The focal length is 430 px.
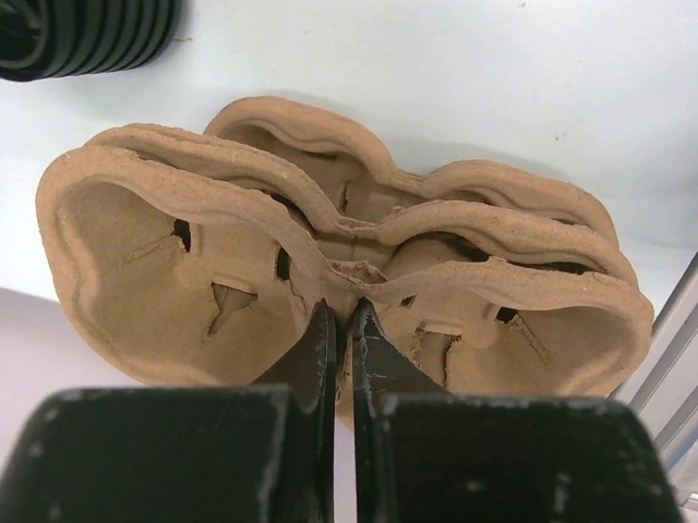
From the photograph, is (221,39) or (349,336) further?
(221,39)

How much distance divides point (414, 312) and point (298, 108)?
0.111m

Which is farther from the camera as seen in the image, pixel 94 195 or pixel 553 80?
pixel 553 80

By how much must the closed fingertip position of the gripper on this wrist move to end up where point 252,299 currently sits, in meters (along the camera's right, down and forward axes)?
(-0.044, -0.002, 0.047)

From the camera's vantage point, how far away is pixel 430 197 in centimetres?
20.3

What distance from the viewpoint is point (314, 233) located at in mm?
151

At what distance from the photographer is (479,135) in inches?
8.95

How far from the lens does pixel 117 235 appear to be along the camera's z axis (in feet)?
0.538

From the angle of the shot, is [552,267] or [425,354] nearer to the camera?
[552,267]

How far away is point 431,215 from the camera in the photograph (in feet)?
0.460

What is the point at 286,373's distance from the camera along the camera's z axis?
0.285 ft

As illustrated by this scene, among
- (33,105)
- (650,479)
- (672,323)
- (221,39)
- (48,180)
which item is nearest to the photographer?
(650,479)

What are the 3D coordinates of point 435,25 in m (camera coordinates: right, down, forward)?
(0.040, -0.117, 0.206)

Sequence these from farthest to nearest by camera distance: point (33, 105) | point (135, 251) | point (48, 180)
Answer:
1. point (33, 105)
2. point (135, 251)
3. point (48, 180)

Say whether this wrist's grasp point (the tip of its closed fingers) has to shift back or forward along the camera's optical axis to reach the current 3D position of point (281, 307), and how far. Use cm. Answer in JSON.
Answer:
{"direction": "forward", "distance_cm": 4.2}

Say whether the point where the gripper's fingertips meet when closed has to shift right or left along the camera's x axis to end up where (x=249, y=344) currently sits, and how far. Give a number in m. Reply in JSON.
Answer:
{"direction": "left", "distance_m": 0.043}

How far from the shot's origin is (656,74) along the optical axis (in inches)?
7.65

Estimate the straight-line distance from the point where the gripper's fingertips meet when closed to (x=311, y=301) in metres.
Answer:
0.014

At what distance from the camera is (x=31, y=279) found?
0.392 m

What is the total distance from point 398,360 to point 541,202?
13.1 centimetres

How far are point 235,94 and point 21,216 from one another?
0.782 ft

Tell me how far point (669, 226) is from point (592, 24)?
114 mm

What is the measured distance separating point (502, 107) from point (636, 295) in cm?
12.5

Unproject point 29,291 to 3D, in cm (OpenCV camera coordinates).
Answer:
(-30.9, 2.5, 40.3)

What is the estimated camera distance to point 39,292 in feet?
1.308

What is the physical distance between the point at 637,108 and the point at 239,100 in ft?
0.632

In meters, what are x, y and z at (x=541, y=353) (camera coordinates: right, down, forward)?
(0.076, 0.036, 0.172)
